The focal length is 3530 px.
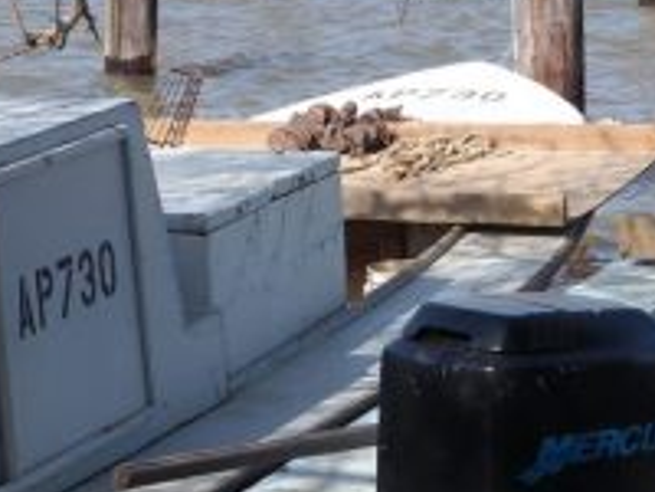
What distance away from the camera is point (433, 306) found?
7387 millimetres

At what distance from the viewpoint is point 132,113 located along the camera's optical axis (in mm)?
10543

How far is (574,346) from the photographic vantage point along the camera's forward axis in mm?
7186

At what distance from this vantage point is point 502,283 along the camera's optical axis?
12.6 metres

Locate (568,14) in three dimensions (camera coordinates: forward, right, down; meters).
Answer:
(17.18, 1.17, -1.13)

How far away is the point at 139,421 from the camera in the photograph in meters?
10.6

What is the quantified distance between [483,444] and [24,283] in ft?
9.91

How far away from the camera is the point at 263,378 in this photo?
11.5 meters

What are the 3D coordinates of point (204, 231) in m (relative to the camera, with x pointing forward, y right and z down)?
(11.20, -0.39, -0.05)

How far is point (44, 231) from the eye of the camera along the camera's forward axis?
995 cm

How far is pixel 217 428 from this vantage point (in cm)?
1093

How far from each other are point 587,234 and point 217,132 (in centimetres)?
182

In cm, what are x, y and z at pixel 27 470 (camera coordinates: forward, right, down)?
(991, -83, 62)

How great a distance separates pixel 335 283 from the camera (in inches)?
483
